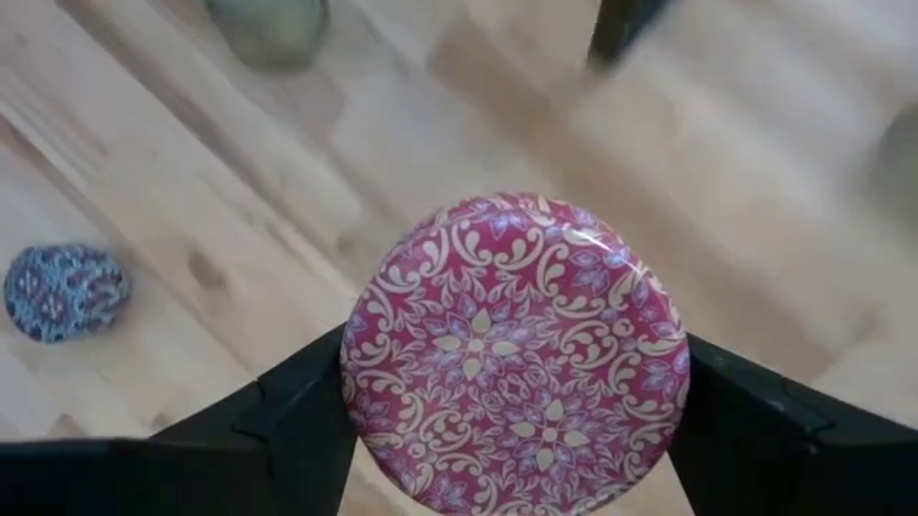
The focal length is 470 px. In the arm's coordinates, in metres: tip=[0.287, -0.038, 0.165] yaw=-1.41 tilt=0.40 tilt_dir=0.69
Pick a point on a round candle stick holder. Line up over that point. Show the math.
Round candle stick holder: pixel (512, 356)
Spot straight below the gripper: (513, 338)
Gap right in the image ≈ 0.002 m
Gap up in the image ≈ 0.002 m
Image right, in the arm's axes = (cos(yaw), sin(yaw)) = (cos(-1.41), sin(-1.41)) = (0.160, -0.987)
Image up, in the arm's axes = (-sin(yaw), cos(yaw)) = (0.987, 0.160)
Move = gap right × image right + gap up × image up = 0.002 × (0.160, -0.987) + 0.002 × (0.987, 0.160) = (0.002, -0.002) m
Target = tip + move = (0.287, -0.038) + (0.002, -0.002) = (0.289, -0.040) m
Distance to move = √(0.002² + (-0.002)²) = 0.003 m
Lined up before moving (within 0.02 m)? 0.003 < 0.02, so yes
